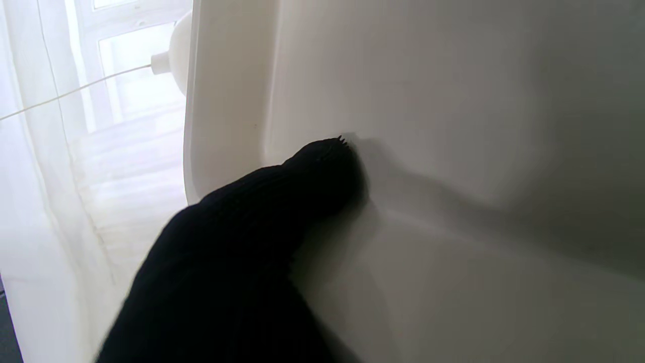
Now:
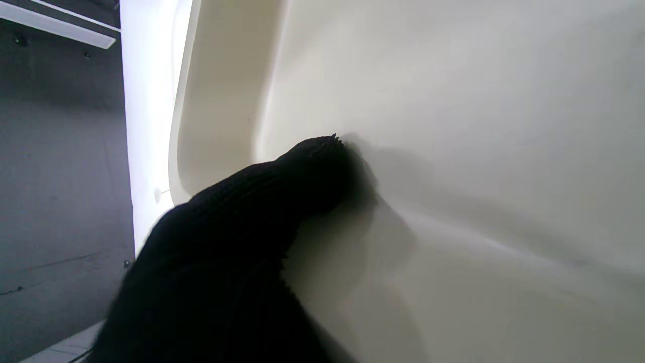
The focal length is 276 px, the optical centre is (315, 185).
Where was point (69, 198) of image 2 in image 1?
out of view
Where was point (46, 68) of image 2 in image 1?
out of view
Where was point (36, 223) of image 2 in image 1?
out of view
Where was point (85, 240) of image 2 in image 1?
out of view
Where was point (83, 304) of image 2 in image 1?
out of view
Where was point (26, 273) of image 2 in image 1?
out of view
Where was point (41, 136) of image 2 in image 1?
out of view
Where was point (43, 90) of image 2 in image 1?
out of view
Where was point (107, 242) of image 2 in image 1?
out of view
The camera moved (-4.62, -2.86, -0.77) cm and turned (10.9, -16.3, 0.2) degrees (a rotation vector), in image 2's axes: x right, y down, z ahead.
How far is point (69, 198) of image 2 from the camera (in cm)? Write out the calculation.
Same point in image 1: out of view, so can't triangulate
Depth ≈ 241.1 cm
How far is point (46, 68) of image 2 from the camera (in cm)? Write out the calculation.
Same point in image 1: out of view, so can't triangulate
Depth ≈ 260.5 cm
